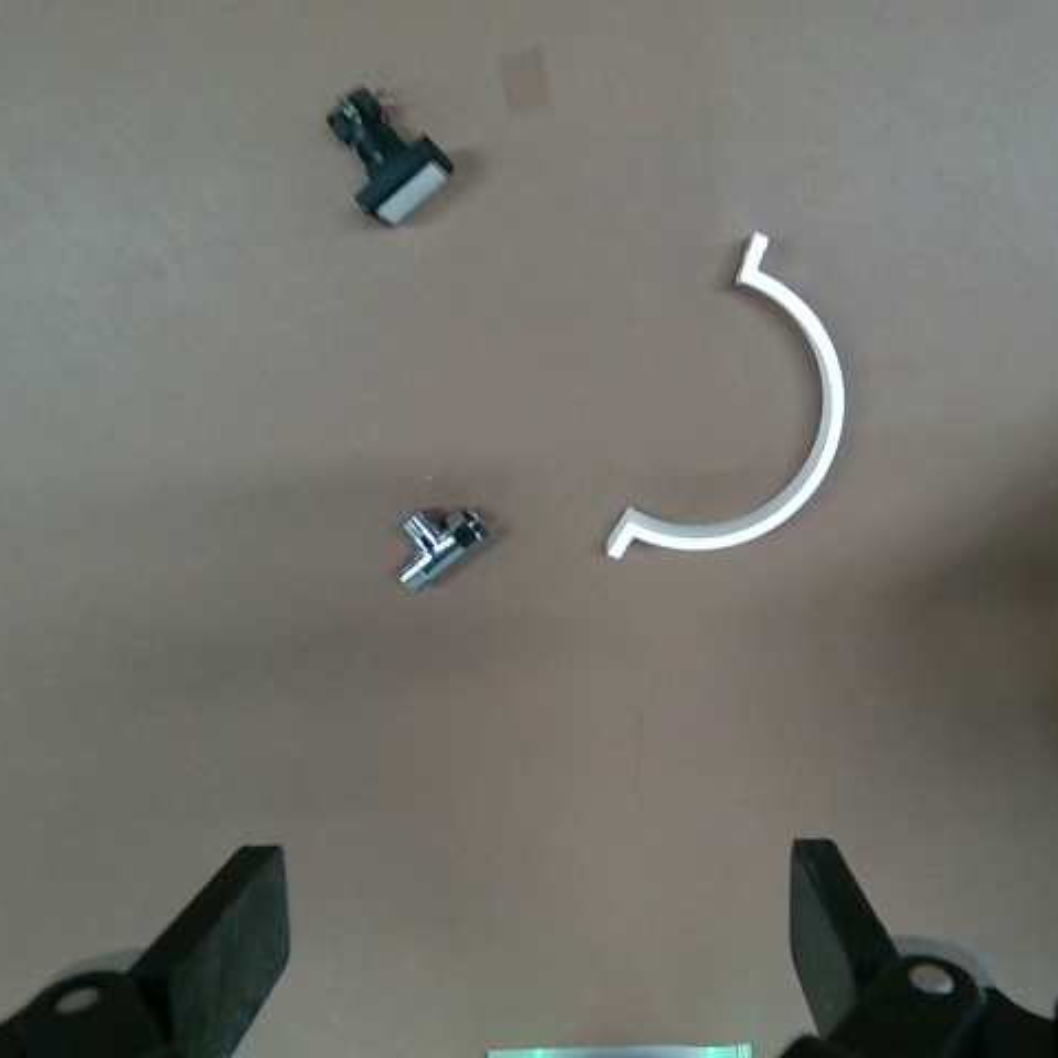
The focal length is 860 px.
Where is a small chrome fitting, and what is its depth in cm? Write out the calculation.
Position in the image: (439, 547)
Edges: (412, 513), (453, 565)
Span in pixels = sqrt((453 - 412)^2 + (565 - 513)^2) = 66 px
Physical span: about 3.9 cm
Depth = focal length * physical span / span in pixels = 860 * 3.9 / 66 = 50.8 cm
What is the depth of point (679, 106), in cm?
45.1
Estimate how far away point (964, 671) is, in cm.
53.0
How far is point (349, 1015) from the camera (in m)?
0.617
